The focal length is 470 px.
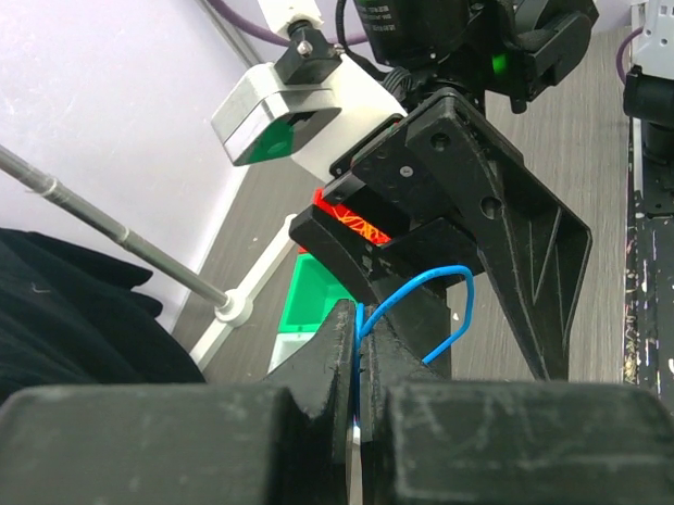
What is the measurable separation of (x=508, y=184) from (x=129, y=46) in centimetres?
82.0

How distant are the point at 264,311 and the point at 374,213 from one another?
55.4 cm

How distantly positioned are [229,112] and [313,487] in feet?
0.534

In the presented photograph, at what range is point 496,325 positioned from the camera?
0.560 metres

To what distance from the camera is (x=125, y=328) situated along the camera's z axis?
653mm

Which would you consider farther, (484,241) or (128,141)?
(128,141)

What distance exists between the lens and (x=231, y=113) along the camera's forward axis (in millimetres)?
189

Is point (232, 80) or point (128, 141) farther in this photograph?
point (232, 80)

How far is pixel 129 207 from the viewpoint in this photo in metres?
0.814

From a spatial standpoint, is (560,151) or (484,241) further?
(560,151)

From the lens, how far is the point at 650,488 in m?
0.029

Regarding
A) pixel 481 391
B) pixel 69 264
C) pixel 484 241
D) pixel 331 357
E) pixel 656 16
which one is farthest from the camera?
pixel 69 264

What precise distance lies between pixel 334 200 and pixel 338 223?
11 millimetres

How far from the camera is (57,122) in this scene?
72.2cm

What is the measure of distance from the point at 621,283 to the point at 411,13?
1.454ft

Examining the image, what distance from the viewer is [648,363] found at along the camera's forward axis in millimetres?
461

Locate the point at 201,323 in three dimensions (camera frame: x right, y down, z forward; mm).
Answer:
(-231, 122, 819)

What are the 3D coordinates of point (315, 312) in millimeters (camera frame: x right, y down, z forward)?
(-29, 86, 677)

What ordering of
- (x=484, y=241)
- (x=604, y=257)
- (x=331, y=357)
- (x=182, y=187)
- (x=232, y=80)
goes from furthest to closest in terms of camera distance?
(x=232, y=80) > (x=182, y=187) > (x=604, y=257) > (x=484, y=241) > (x=331, y=357)

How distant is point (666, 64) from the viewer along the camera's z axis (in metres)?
0.441

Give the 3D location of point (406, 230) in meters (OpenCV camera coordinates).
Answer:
(0.035, -0.011, 0.234)

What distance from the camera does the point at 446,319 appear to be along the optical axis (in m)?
0.250

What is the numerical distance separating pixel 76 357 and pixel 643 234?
2.118 ft
